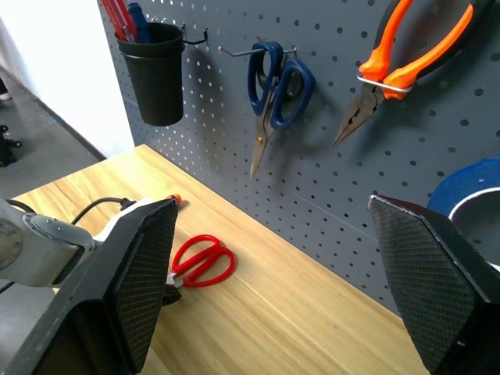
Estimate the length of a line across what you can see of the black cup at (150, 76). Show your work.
Real span ≈ 7.1 cm
Opposite edges: (132, 83), (181, 66)
Span in pixels = √((181 - 132)² + (83 - 66)²) = 52 px
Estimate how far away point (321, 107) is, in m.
0.34
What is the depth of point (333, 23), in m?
0.28
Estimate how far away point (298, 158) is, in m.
0.41
